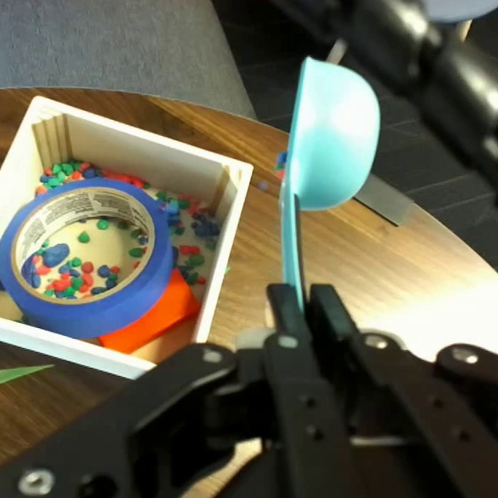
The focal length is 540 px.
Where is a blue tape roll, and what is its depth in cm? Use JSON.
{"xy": [98, 315], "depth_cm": 27.7}
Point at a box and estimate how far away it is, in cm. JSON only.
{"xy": [63, 132], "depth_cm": 31.8}
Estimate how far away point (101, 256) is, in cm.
34.0
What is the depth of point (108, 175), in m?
0.352
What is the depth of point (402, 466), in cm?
9.0
